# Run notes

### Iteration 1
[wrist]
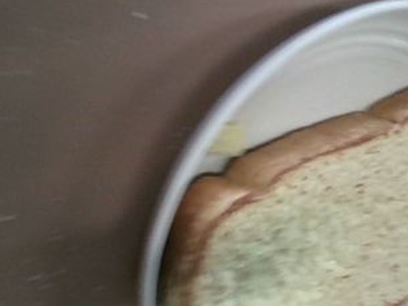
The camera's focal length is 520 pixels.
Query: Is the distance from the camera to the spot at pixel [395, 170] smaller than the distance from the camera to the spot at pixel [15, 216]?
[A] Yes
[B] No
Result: B
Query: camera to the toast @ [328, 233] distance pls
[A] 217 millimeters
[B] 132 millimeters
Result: A

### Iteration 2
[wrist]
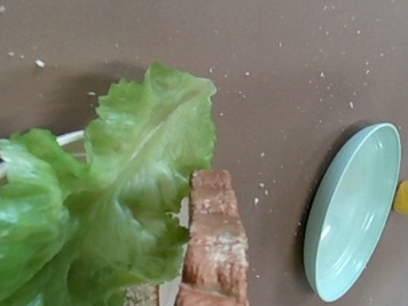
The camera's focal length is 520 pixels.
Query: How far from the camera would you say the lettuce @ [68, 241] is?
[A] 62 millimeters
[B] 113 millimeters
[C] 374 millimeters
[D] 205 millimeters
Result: D
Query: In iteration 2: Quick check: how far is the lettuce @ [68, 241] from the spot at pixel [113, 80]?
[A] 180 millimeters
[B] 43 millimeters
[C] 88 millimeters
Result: C
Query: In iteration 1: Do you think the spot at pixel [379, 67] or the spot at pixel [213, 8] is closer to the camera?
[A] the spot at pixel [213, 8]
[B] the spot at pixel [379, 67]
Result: A
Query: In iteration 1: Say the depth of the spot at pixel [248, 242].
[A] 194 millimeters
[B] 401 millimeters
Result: A
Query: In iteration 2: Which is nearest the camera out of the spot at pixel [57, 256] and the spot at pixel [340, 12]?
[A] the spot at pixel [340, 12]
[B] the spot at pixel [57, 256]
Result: B
